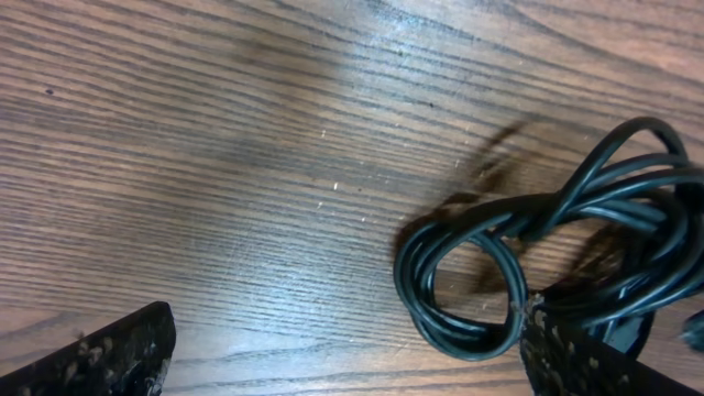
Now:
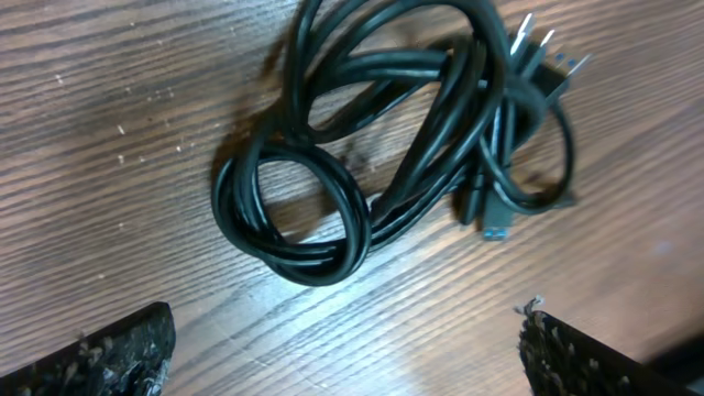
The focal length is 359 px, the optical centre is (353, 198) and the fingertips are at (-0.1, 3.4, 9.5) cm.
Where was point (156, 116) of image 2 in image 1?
[366, 190]
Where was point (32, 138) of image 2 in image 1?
[270, 160]
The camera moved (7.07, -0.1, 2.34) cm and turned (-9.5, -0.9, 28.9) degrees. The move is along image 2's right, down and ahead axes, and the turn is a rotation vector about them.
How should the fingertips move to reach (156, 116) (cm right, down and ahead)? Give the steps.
Match in image 1: (366, 190)
Lens distortion: small
Without the rotation = (366, 190) rotated by (9.5, 0.9, -28.9) degrees = (351, 125)
Disparity in x = 351 - 156 = 195 px
Pixels from centre = 351 - 353 = -2 px
Depth = (focal length * move right - pixels from centre * move ahead) / disparity = (359 * 7.07 - (-2) * 2.34) / 195 = (2538.13 - (-4.68)) / 195 = 2542.81 / 195 = 13.0 cm
Right of the camera = (x - centre x) * depth / focal length = (156 - 353) * 13.0 / 359 = -7.1 cm
Down from the camera = (y - centre y) * depth / focal length = (116 - 198) * 13.0 / 359 = -3.0 cm
From the fingertips = (right, down, depth) - fingertips = (-7.1, -3.0, 13.0) - (-0.1, 3.4, 9.5) = (-7.0, -6.4, 3.5) cm
Would closing now pinch that exact spot? no
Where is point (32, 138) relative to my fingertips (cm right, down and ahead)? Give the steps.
Match in image 1: (270, 160)
Lens distortion: small
Without the rotation = (270, 160) rotated by (9.5, 0.9, -28.9) degrees = (251, 146)
Disparity in x = 251 - 32 = 219 px
Pixels from centre = 251 - 353 = -102 px
Depth = (focal length * move right - pixels from centre * move ahead) / disparity = (359 * 7.07 - (-102) * 2.34) / 219 = (2538.13 - (-238.68)) / 219 = 2776.81 / 219 = 12.7 cm
Right of the camera ~ -11.5 cm
Down from the camera ~ -2.2 cm
From the fingertips = (right, down, depth) - fingertips = (-11.5, -2.2, 12.7) - (-0.1, 3.4, 9.5) = (-11.4, -5.6, 3.2) cm
Would closing now pinch that exact spot? no
